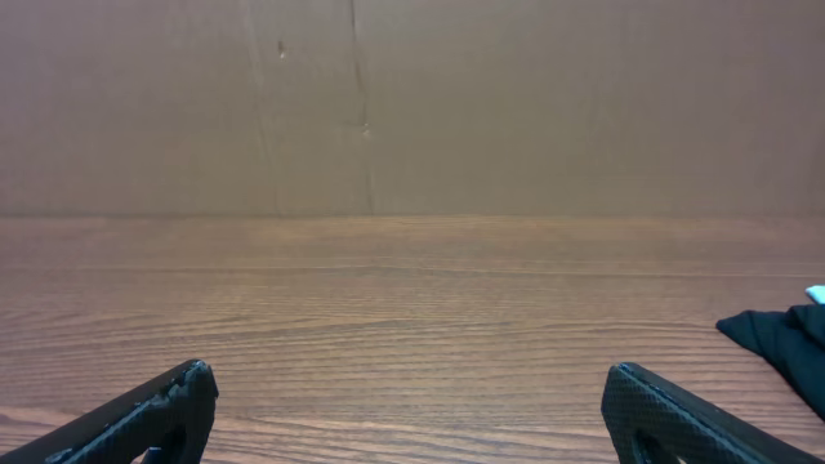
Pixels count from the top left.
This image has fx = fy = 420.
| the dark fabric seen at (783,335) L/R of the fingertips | right |
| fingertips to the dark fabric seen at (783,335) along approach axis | 20.1 centimeters |
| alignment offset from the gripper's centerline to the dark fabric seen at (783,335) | 30.3 centimeters to the right, then 14.7 centimeters down |
